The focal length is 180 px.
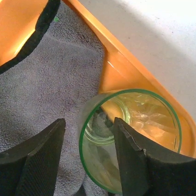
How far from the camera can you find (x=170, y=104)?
179 millimetres

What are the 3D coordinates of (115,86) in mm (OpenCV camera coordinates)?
(22, -14, 225)

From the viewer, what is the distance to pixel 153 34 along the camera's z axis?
21.6cm

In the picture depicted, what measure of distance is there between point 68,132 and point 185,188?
175mm

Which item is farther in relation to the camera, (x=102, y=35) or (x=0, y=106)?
(x=0, y=106)

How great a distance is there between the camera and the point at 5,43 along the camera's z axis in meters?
0.209

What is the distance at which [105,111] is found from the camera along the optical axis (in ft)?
0.760

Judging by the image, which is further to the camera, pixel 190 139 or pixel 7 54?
pixel 7 54

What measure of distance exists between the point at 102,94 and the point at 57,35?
0.085 metres

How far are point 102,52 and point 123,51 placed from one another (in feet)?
0.165

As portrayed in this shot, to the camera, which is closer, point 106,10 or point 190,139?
point 190,139

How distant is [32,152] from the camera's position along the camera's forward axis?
7.9 cm

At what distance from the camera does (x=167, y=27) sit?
0.702 ft

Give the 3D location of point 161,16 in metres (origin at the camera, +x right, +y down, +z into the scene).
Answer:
(0.073, -0.093, 0.213)

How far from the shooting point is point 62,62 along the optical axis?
0.209m

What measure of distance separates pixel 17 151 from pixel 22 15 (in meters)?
0.168

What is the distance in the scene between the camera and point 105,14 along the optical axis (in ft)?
0.716
